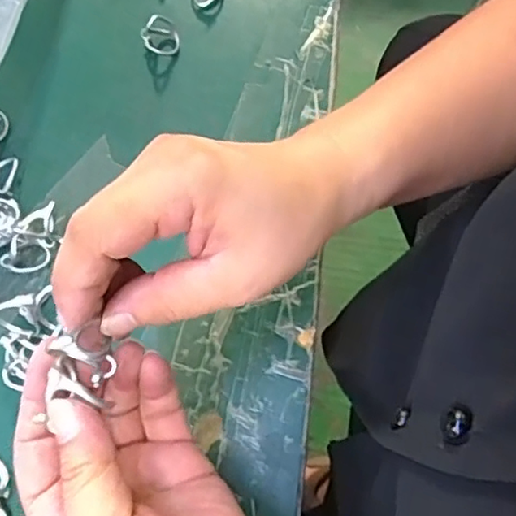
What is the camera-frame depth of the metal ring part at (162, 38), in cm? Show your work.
Opposite edges: (160, 15), (160, 56)
Actual size across the view ~ 2.8 cm
Size in the image = 56 - 15 = 41 px
Focal length ~ 590 px
Distance = focal length * actual size / size in the image = 590 * 2.8 / 41 = 40.3 cm
